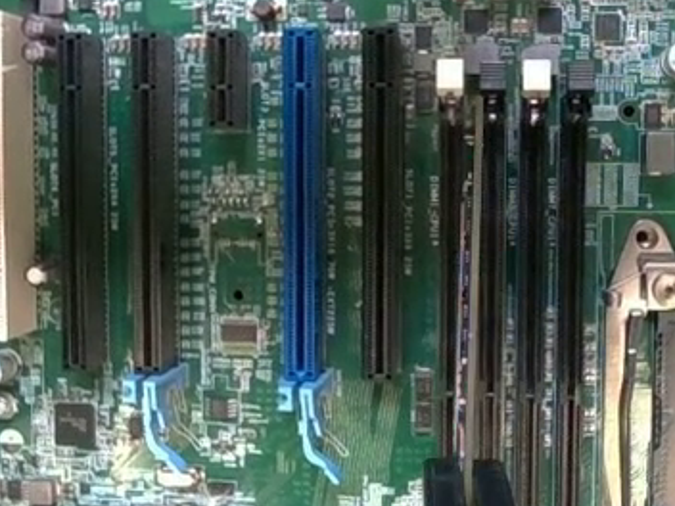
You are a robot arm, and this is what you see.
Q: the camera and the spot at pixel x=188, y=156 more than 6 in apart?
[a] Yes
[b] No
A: [a] Yes
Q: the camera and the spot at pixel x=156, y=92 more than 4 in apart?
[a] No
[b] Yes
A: [b] Yes
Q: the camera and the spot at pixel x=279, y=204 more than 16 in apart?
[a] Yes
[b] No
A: [b] No
